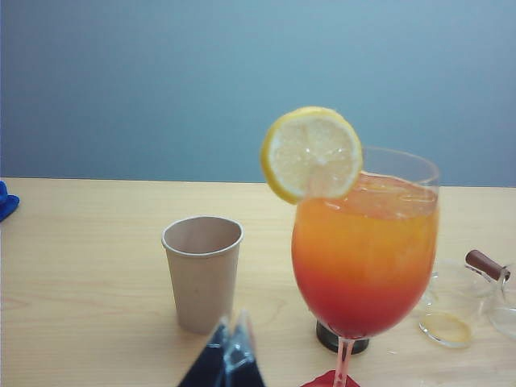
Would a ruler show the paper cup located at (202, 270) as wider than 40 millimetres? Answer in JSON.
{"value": true}
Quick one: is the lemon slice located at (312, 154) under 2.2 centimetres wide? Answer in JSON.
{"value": false}
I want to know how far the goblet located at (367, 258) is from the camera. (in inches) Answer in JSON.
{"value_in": 6.8}
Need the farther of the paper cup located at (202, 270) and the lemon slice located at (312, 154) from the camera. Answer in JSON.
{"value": "paper cup"}
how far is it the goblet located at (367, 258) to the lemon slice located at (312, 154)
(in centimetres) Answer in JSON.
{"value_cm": 5.7}
